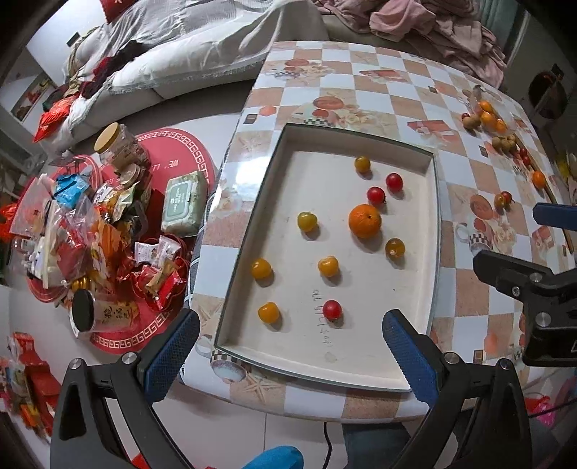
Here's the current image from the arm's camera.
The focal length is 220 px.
### What depth does the camera see the spot at pixel (247, 93) at, in centimetres? Answer in a sentence.
The distance from the camera to the spot at pixel (247, 93) comes out to 109.1 cm.

### What depth does the camera see the spot at pixel (300, 147) at, in centimetres? Answer in a sentence.
The camera sees the spot at pixel (300, 147) at a depth of 29.5 cm.

### How far away from the viewer does the spot at pixel (425, 358) sit, in centimetres? Tell me briefly.
The depth at the spot at pixel (425, 358) is 6.6 cm.

### How far into the scene is the spot at pixel (359, 361), counting from the camera, in centimetres? Answer in a sentence.
Relative to the camera, the spot at pixel (359, 361) sits at a depth of 20.9 cm.

### Depth to the spot at pixel (390, 290), please. (in centimetres) Answer in a sentence.
In camera coordinates, the spot at pixel (390, 290) has a depth of 22.6 cm.

### The spot at pixel (212, 328) is less than 40 cm from camera, true? Write 1 for yes and 0 for no.
1

### How far is the spot at pixel (378, 326) from me, looking through this camera, in centimetres? Answer in a sentence.
In camera coordinates, the spot at pixel (378, 326) has a depth of 21.7 cm.

